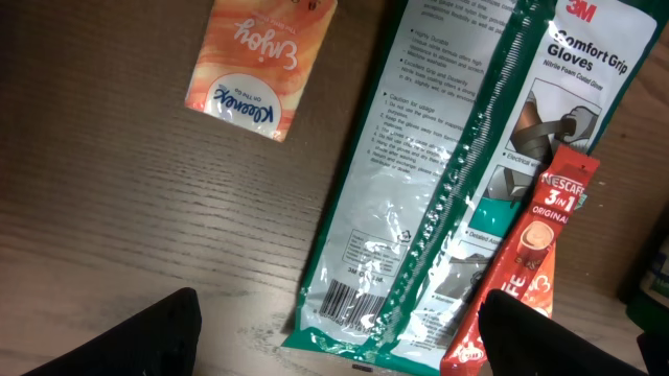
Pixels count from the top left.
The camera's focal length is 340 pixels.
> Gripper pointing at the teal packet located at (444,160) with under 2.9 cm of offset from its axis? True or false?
False.
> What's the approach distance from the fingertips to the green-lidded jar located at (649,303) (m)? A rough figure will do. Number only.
0.12
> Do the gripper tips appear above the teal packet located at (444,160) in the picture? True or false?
False.
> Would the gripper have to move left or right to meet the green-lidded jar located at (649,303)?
right
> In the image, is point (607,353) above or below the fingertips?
Below.
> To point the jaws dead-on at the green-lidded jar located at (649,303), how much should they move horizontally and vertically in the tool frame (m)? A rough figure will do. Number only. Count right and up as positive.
[0.24, -0.12]
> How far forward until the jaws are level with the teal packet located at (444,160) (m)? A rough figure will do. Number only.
0.10
